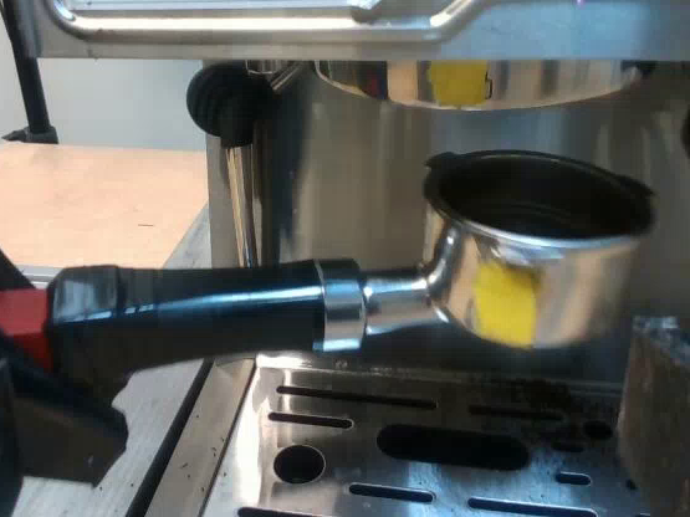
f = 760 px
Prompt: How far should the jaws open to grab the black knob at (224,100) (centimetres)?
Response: About 2.8 cm.

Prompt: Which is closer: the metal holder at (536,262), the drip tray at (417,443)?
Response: The metal holder.

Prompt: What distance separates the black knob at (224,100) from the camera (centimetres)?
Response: About 27.5 cm.

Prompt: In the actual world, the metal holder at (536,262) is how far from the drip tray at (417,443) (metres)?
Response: About 0.130 m.

